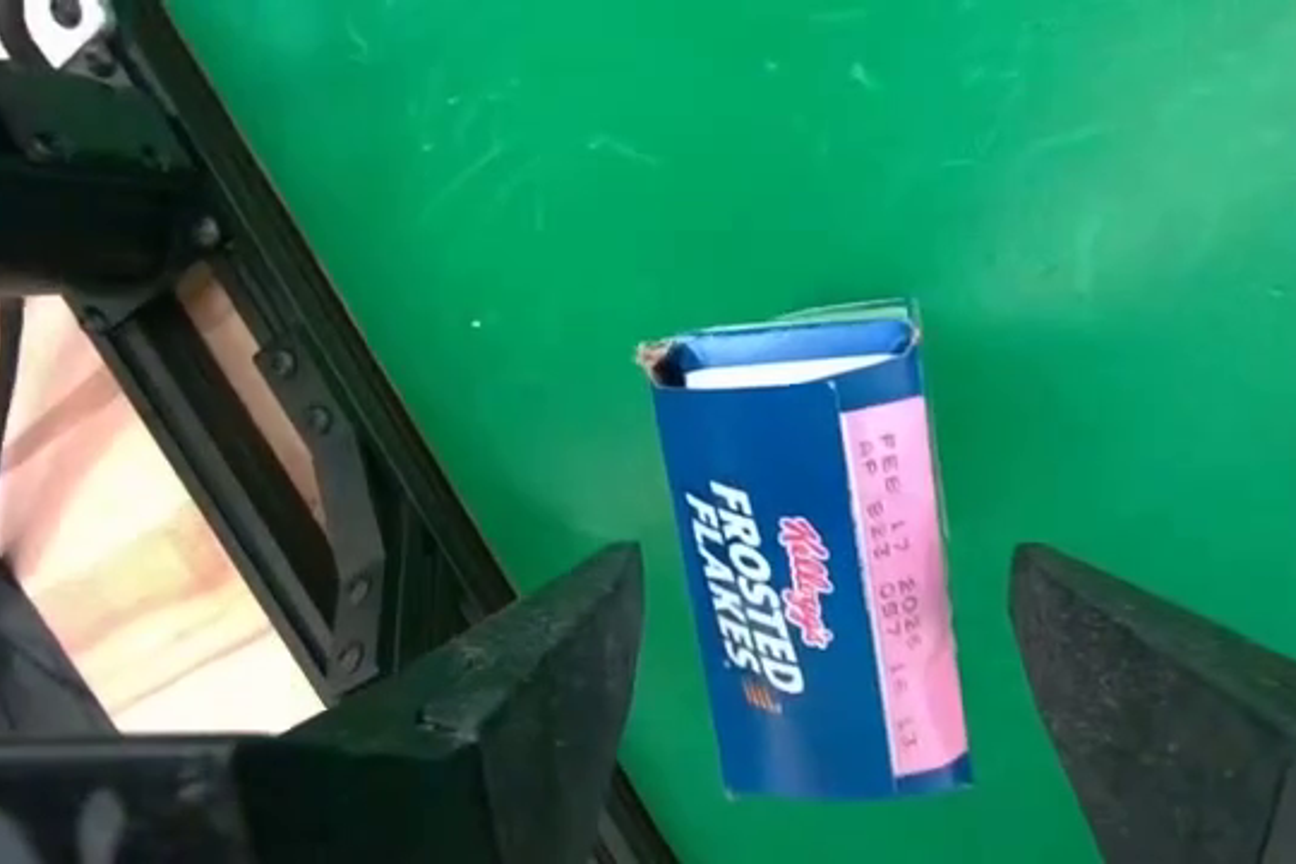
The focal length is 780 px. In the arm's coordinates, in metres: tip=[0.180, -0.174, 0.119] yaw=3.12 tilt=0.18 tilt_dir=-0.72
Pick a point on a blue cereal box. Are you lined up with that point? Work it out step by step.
Blue cereal box: pixel (814, 567)
Spot straight below the gripper: (830, 571)
Gap right in the image ≈ -0.002 m
Gap up in the image ≈ 0.001 m
Image right, in the arm's axes = (cos(yaw), sin(yaw)) = (cos(3.12), sin(3.12)) = (-1.000, 0.022)
Image up, in the arm's axes = (-sin(yaw), cos(yaw)) = (-0.022, -1.000)
Move = gap right × image right + gap up × image up = -0.002 × (-1.000, 0.022) + 0.001 × (-0.022, -1.000) = (0.002, -0.001) m
Goal = tip + move = (0.180, -0.174) + (0.002, -0.001) = (0.182, -0.175) m
Length of the move = √(0.002² + (-0.001)²) = 0.002 m
Lined up (within 0.02 m)? 0.002 < 0.02, so yes
